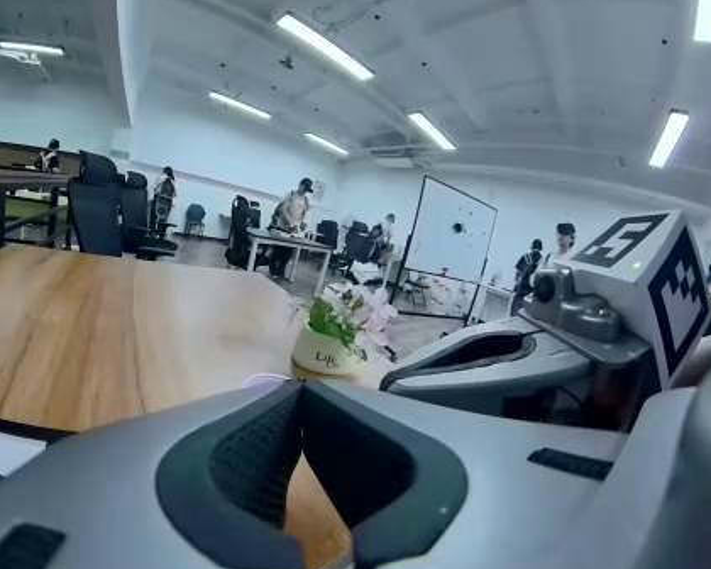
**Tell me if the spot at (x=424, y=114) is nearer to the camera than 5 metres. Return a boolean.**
true

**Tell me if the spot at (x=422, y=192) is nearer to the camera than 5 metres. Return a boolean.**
true

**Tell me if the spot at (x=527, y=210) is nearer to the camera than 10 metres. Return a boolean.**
true

